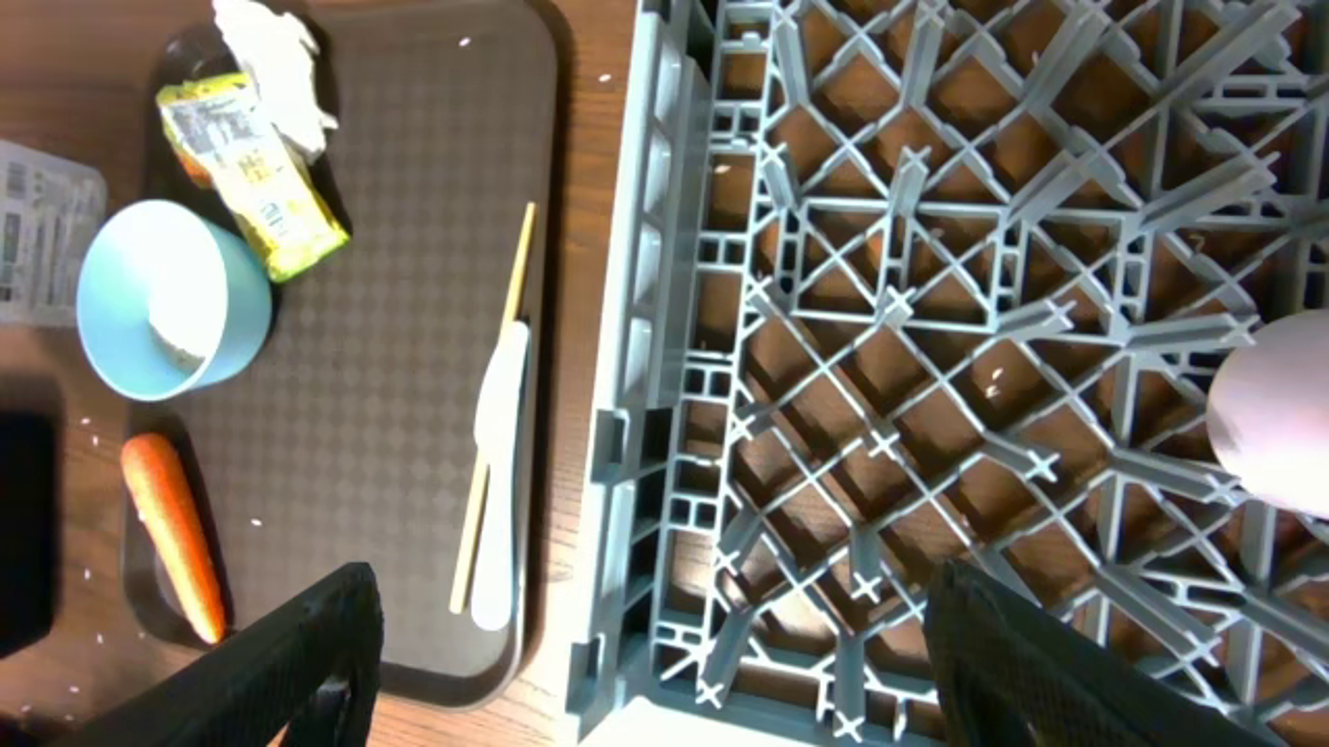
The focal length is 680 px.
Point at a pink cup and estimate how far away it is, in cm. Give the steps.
Position in the image: (1278, 416)
Edge pixels: (1266, 324), (1266, 503)
Size in the image = 503 - 324 = 179 px
True size ≈ 6.6 cm
Depth = focal length * true size / size in the image = 680 * 6.6 / 179 = 25.1 cm
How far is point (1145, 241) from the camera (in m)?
0.290
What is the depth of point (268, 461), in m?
0.432
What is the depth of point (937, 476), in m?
0.319
